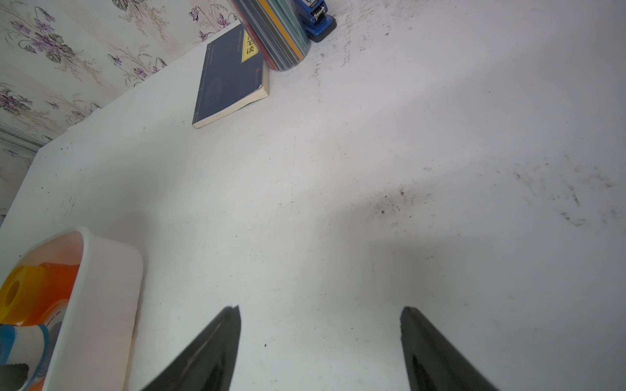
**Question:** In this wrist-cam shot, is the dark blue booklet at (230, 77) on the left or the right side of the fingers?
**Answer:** Left.

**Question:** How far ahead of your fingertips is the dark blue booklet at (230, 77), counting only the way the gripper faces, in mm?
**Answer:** 307 millimeters.

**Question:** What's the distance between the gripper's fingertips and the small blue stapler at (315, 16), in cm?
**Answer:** 31.8 centimeters.

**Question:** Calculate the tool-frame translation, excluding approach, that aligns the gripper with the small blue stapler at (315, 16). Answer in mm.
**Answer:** Left by 2 millimeters and up by 152 millimeters.

